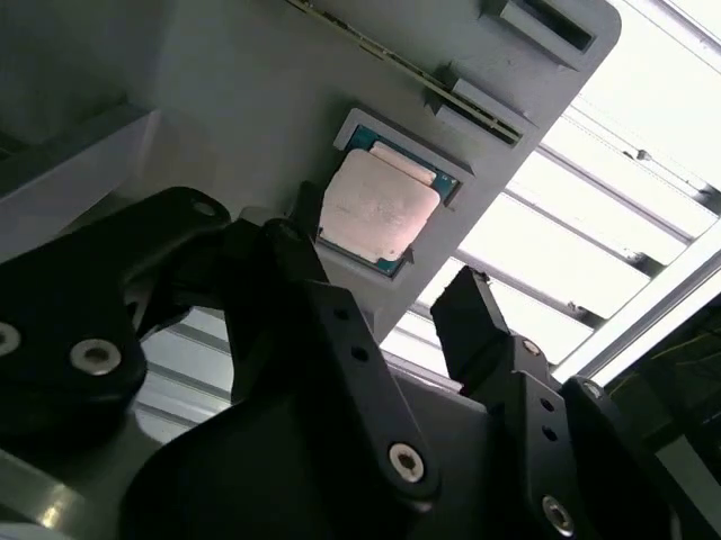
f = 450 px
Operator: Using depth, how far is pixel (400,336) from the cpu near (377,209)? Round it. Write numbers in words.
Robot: nine centimetres
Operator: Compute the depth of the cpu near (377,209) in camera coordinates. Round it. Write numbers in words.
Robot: nineteen centimetres
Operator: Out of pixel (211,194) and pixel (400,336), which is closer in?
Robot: pixel (211,194)
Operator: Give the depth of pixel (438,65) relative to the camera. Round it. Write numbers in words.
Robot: seventeen centimetres
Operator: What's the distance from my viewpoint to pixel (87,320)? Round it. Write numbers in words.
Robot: six centimetres
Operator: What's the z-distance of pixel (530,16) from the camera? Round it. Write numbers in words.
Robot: fourteen centimetres
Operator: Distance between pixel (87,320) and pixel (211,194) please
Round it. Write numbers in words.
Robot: fourteen centimetres
